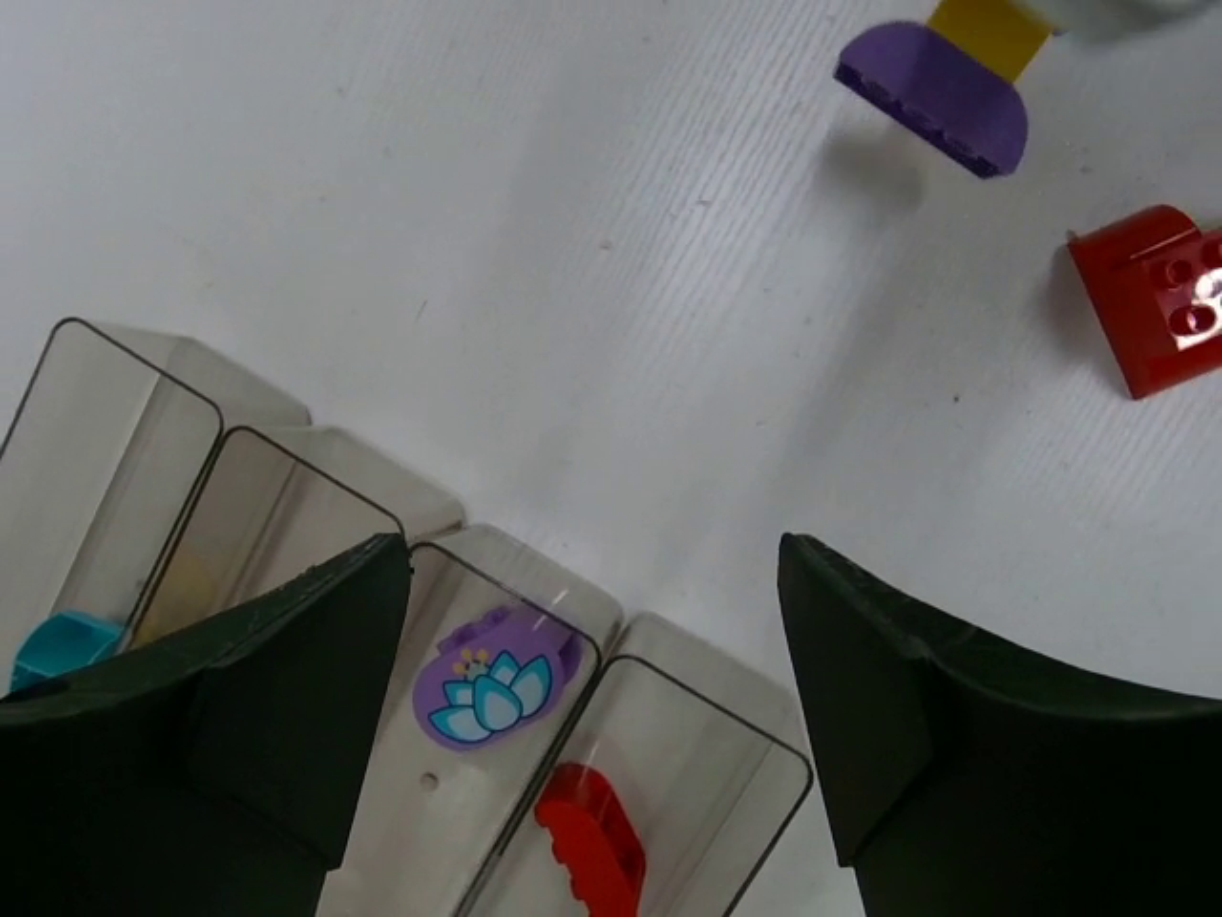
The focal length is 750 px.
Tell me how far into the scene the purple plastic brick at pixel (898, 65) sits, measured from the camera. About 0.22 m.
